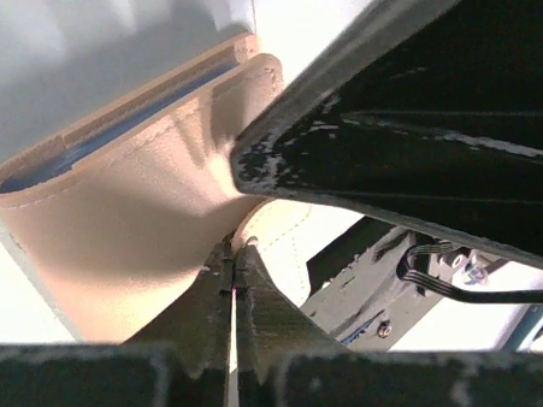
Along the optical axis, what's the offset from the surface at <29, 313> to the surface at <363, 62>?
-1.5 inches.
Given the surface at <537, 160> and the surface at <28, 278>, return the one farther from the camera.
The surface at <28, 278>.
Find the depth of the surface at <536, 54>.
3.5 inches.
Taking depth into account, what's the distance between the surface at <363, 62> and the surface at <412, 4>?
0.6 inches.
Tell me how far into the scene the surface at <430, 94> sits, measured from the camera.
3.9 inches.
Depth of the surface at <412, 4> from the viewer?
3.5 inches.
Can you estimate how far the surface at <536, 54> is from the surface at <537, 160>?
0.8 inches.
